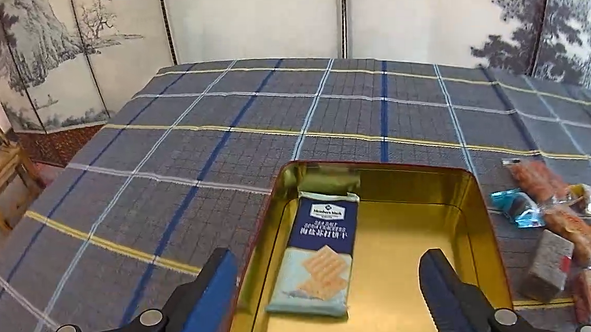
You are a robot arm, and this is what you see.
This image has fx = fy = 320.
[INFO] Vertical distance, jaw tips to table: 12 centimetres.
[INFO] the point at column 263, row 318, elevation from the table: 0 centimetres.
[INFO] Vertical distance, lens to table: 23 centimetres.
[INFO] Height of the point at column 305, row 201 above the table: 2 centimetres.
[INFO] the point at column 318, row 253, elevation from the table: 2 centimetres.
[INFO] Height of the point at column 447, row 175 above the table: 4 centimetres.
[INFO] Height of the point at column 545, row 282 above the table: 2 centimetres.
